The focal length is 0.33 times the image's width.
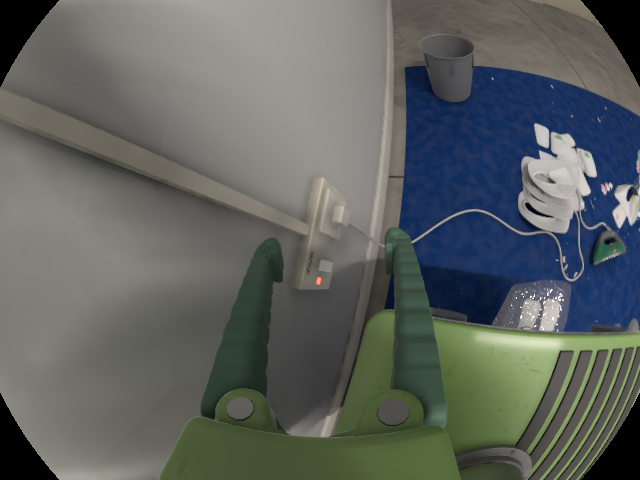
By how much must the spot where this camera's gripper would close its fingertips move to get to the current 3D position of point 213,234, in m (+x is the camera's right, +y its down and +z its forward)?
(-0.142, -0.018, 0.001)

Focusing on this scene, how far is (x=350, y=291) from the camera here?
24.75 inches

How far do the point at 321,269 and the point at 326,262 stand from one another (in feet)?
0.060

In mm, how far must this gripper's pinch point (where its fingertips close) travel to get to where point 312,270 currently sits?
161

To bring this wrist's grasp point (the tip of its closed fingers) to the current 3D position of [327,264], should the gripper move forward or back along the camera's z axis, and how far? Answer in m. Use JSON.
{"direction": "forward", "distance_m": 0.173}

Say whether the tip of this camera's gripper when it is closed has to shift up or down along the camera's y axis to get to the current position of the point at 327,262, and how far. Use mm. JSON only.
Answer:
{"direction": "down", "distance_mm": 31}

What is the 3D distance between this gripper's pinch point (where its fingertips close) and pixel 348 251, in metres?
0.352

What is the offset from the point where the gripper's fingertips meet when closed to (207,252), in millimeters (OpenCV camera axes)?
(-148, 3, -4)

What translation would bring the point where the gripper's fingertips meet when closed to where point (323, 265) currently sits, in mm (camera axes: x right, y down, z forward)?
(-8, 36, 164)

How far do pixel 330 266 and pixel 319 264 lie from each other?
3.3 centimetres

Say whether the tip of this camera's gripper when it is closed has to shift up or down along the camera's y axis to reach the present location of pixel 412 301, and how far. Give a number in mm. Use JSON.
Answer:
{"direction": "down", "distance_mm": 20}

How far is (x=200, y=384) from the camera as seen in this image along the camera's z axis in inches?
8.51

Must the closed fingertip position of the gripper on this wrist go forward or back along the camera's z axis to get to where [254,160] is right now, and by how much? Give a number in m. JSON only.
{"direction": "forward", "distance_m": 0.040}

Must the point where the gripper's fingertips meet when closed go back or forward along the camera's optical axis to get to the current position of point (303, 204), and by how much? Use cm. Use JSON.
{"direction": "forward", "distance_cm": 14.9}

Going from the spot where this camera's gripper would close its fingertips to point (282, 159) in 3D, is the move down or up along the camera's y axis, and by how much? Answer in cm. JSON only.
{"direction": "up", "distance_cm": 14.0}

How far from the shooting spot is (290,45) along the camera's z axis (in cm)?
27.8

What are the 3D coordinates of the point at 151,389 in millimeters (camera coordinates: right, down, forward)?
(-202, 179, 153)

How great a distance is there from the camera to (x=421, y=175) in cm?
74.5

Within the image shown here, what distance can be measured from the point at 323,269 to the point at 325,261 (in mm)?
16

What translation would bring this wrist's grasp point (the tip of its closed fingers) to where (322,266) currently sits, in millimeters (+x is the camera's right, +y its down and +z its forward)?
(-10, 37, 162)
